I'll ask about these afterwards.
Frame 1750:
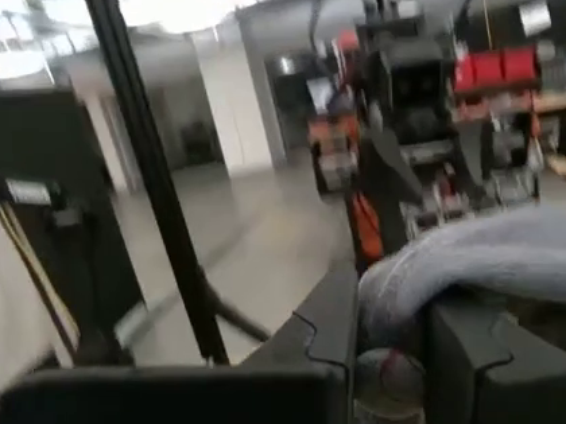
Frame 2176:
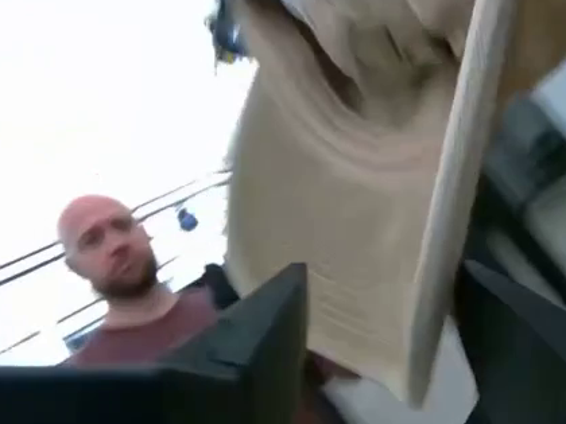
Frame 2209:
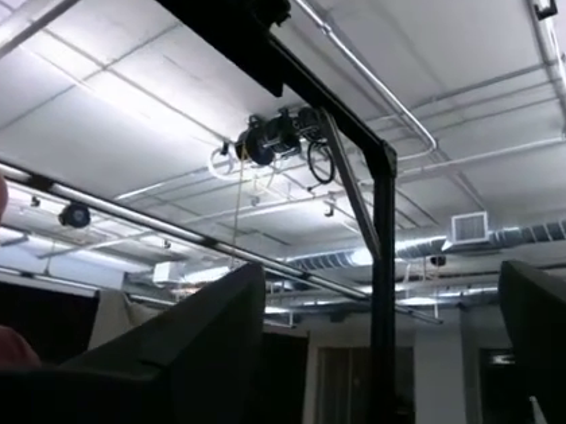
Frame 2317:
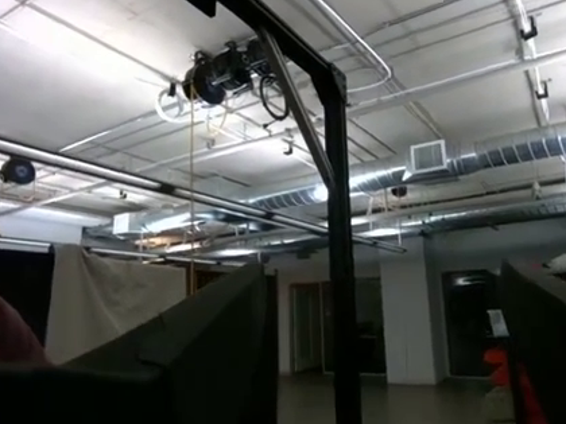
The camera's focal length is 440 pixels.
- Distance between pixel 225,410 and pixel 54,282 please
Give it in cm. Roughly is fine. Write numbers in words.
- Two hundred thirty-two centimetres.
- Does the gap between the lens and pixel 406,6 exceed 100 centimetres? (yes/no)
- Yes.
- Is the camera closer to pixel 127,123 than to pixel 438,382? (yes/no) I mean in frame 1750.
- No.
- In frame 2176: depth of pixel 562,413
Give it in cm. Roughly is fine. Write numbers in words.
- Six centimetres.
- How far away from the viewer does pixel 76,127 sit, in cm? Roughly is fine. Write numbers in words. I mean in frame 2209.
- Three hundred twenty-nine centimetres.
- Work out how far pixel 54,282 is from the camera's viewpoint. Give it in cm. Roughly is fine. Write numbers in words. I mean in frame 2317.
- Two hundred fourteen centimetres.
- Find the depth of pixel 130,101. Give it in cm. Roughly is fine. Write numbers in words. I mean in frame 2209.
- Two hundred ninety-eight centimetres.
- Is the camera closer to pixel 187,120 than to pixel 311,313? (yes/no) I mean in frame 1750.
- No.
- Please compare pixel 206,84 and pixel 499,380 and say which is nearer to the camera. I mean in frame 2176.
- Pixel 499,380.
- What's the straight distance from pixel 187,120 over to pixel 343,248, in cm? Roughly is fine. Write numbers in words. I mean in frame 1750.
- Three hundred forty-nine centimetres.
